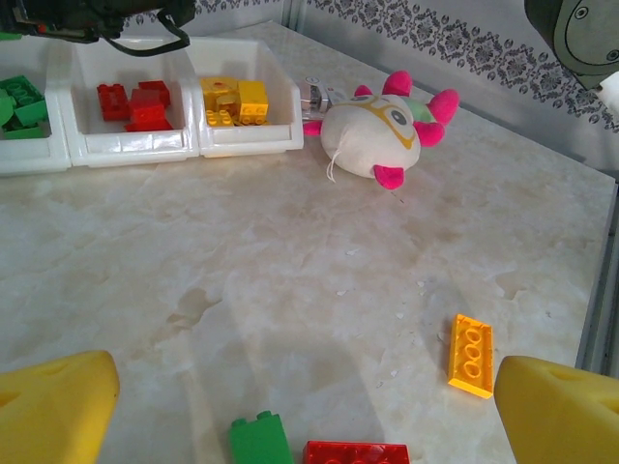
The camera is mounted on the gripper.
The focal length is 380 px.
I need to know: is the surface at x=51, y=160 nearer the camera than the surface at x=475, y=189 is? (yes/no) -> yes
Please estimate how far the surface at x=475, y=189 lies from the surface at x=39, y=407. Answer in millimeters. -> 511 millimetres
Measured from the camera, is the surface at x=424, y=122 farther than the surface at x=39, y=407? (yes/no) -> yes
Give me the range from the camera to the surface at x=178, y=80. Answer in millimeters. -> 400 millimetres
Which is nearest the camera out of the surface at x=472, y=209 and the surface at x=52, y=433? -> the surface at x=52, y=433
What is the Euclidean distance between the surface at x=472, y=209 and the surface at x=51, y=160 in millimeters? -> 456 millimetres
